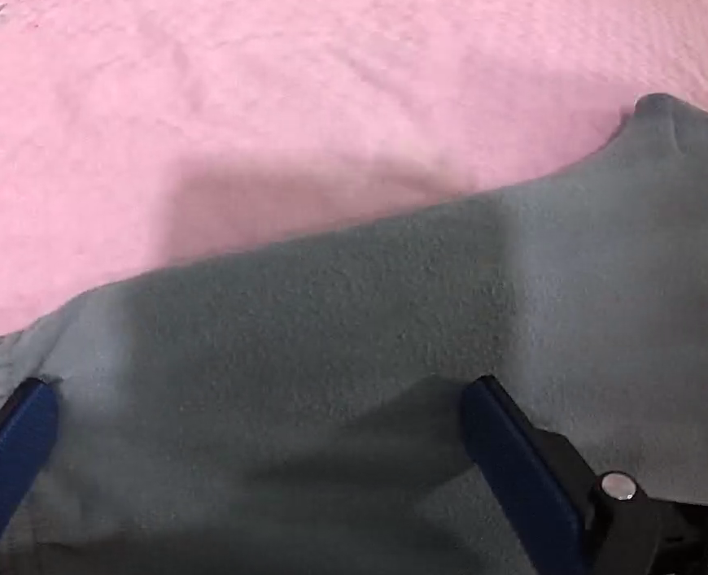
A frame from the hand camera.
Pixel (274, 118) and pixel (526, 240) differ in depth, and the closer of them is pixel (526, 240).
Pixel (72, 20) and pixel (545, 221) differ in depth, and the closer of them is pixel (545, 221).
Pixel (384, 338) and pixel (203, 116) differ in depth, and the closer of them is pixel (384, 338).
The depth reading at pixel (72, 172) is 14.0 centimeters.
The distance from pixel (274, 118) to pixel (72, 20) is 10.7 centimeters.
